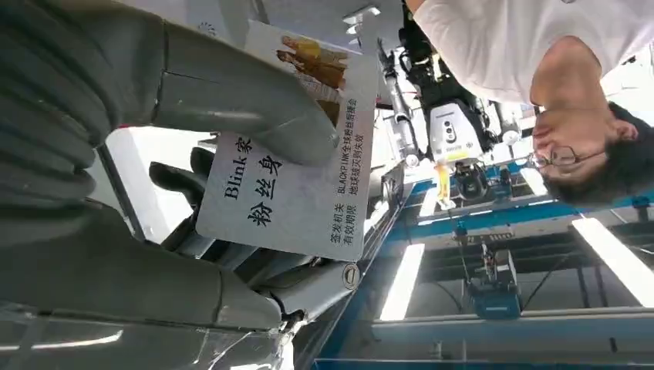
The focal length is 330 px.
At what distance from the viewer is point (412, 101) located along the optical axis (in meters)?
2.22

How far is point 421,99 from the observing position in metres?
2.02

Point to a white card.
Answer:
[294, 193]

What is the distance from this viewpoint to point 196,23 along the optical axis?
4.601ft
